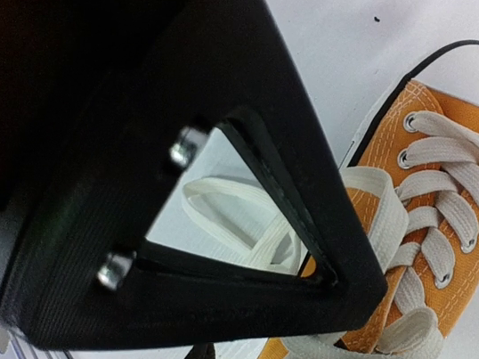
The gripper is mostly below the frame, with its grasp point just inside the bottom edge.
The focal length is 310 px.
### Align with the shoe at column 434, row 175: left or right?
right

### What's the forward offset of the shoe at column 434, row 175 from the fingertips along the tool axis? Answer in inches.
1.5

